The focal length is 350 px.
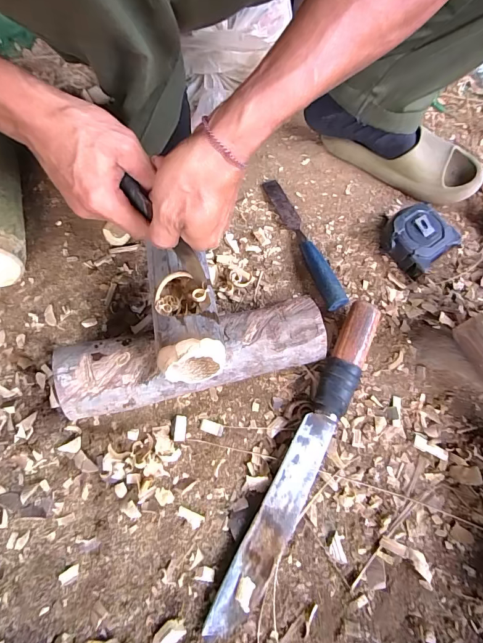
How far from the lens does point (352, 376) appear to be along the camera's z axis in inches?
14.72

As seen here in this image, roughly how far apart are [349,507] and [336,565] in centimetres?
5.2

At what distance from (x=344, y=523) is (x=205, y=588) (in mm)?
144

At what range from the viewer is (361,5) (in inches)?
8.37

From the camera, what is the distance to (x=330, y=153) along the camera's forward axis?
555 millimetres

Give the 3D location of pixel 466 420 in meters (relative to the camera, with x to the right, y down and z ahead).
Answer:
(0.247, 0.108, 0.387)

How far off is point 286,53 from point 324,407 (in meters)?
0.302

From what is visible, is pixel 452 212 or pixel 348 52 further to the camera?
pixel 452 212

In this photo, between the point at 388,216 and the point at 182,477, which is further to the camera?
the point at 388,216

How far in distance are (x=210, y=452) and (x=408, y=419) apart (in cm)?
21.9

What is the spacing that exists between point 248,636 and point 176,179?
0.377 metres

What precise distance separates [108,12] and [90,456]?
35.6cm

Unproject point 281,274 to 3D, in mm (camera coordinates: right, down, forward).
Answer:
(53, -62, 466)

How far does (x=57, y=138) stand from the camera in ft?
0.840

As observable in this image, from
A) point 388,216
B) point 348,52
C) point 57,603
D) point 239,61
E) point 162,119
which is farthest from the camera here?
point 239,61

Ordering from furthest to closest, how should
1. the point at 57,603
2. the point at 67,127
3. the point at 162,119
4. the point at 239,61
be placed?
the point at 239,61
the point at 162,119
the point at 57,603
the point at 67,127

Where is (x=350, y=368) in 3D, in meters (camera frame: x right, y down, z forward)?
(0.116, 0.050, 0.377)

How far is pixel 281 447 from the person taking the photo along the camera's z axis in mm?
374

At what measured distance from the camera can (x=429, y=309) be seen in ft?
1.442

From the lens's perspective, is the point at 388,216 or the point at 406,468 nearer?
the point at 406,468

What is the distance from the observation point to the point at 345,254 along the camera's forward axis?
0.475 meters

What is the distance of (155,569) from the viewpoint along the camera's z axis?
32.4cm

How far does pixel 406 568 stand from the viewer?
33.2 centimetres
